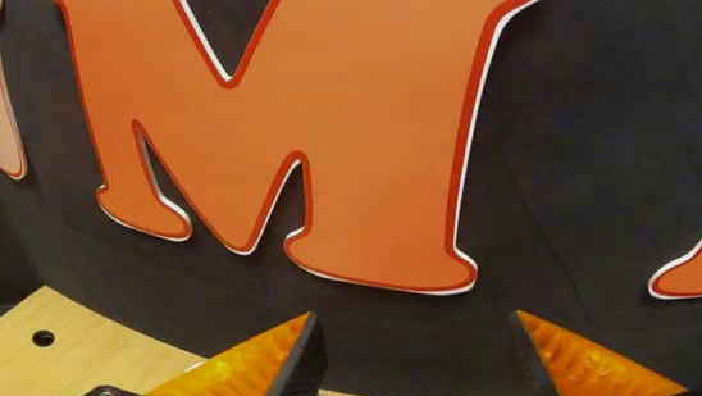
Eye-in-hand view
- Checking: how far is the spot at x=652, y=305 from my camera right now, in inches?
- 10.6 inches
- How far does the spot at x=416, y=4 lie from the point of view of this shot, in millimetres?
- 175 millimetres
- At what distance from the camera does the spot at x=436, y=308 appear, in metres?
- 0.319 metres
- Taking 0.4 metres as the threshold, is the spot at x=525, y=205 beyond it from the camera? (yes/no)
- No
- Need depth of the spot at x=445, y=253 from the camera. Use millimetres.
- 271 millimetres
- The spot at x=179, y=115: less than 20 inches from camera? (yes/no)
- Yes
